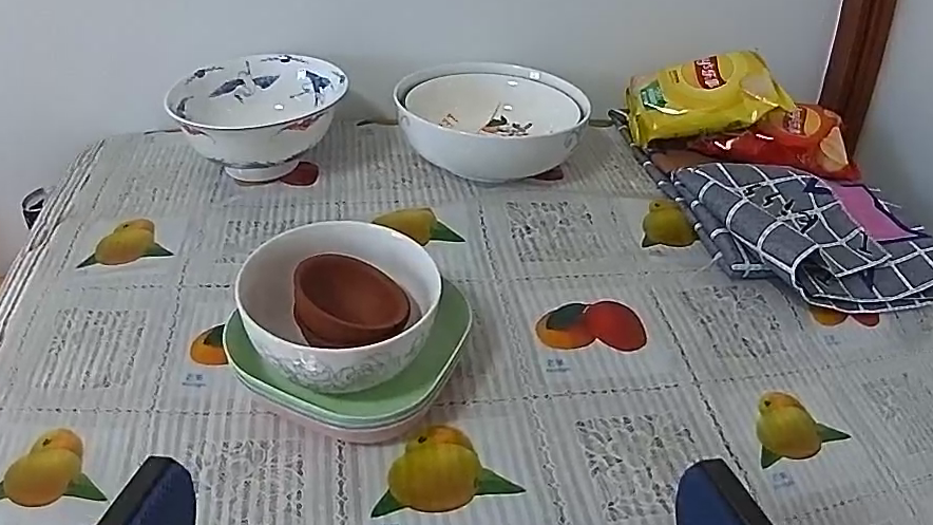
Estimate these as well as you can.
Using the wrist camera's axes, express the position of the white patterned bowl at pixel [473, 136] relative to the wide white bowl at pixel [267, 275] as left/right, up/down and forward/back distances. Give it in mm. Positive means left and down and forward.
[-137, -123, +160]

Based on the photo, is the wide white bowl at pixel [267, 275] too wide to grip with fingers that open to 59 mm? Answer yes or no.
yes

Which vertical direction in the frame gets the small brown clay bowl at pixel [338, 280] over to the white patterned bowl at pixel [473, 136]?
up

